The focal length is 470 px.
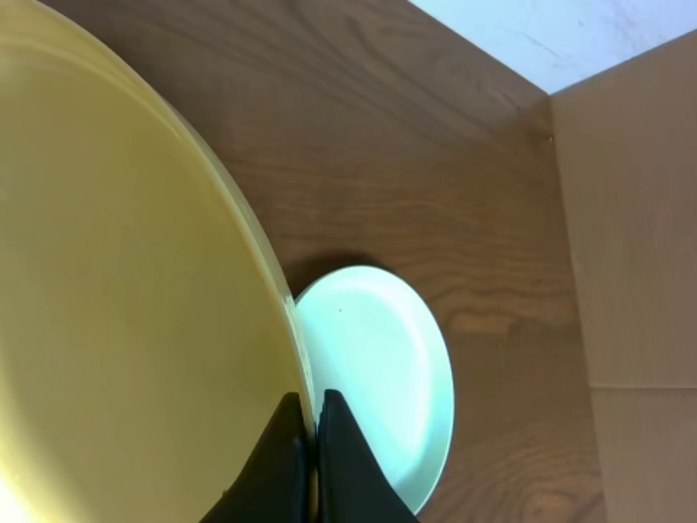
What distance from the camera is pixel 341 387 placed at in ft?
1.141

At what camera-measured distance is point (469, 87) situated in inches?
22.52

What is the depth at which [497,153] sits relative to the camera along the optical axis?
23.05 inches

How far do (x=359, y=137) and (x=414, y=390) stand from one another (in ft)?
0.734

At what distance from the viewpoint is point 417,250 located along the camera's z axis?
44.6 cm

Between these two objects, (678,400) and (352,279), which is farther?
(678,400)

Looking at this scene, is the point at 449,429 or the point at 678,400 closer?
the point at 449,429

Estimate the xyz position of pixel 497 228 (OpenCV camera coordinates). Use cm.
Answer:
(16.7, -3.7, 55.1)

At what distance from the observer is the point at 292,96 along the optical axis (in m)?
0.377

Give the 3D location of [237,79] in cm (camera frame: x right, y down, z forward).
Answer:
(-8.3, -13.5, 34.3)

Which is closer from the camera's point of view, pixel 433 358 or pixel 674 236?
pixel 433 358

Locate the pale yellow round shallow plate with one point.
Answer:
(37, 291)

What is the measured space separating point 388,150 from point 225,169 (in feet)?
0.587

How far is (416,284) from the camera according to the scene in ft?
1.428

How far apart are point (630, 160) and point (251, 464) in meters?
0.682

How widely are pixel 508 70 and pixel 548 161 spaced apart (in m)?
0.136

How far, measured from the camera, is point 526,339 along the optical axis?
544 millimetres

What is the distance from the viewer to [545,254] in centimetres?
61.6
